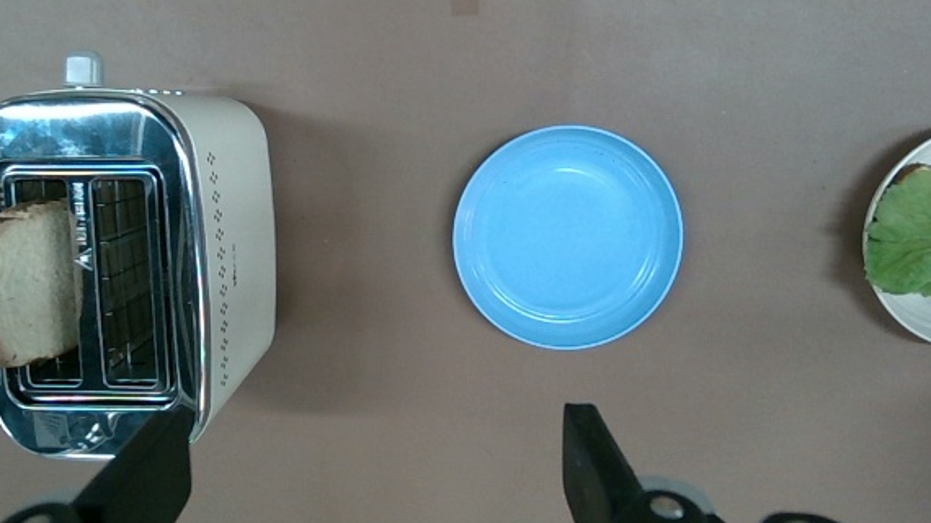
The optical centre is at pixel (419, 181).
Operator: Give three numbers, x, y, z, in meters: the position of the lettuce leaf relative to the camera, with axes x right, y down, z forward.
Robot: (0.411, 0.042, 0.534)
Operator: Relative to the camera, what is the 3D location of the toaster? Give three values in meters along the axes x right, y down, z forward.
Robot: (-0.165, -0.005, 0.398)
